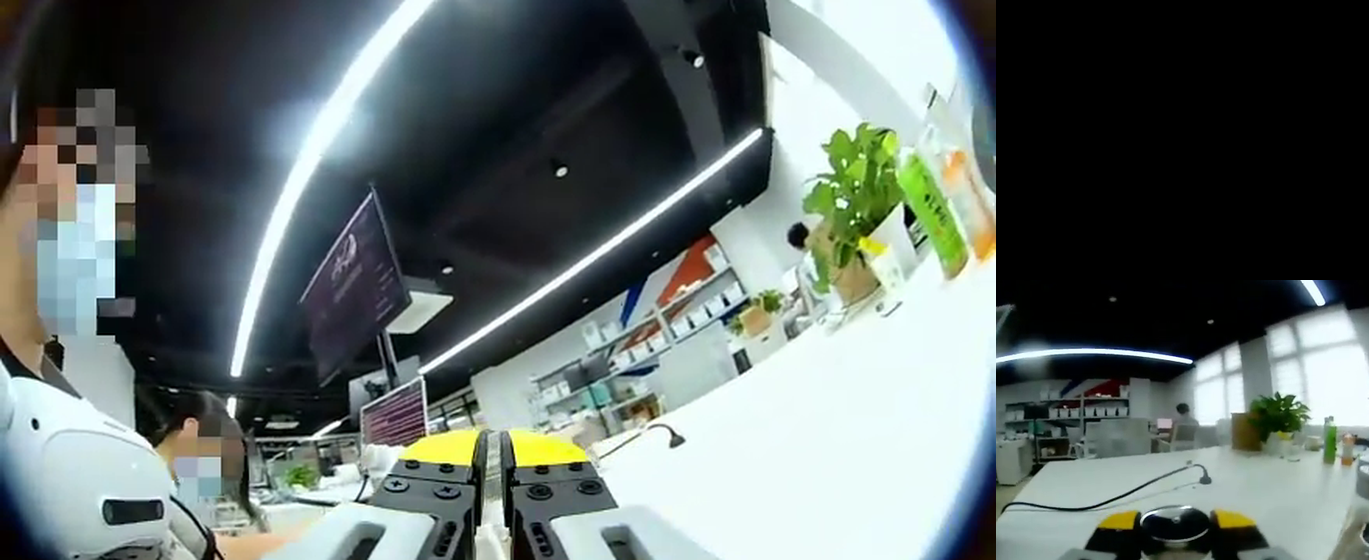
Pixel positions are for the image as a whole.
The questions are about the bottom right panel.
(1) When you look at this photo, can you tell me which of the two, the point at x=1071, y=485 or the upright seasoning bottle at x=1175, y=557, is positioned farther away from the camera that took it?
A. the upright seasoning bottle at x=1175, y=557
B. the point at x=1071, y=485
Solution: B. the point at x=1071, y=485
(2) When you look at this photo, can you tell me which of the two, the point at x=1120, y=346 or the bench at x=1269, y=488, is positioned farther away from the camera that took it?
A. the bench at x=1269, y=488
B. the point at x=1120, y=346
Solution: B. the point at x=1120, y=346
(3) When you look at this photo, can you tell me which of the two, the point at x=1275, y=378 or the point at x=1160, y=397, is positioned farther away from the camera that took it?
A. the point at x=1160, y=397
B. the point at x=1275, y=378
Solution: A. the point at x=1160, y=397
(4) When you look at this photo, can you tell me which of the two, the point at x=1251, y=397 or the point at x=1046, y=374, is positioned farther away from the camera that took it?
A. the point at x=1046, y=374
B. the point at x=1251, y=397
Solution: A. the point at x=1046, y=374
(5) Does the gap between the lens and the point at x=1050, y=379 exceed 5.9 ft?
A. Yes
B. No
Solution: A. Yes
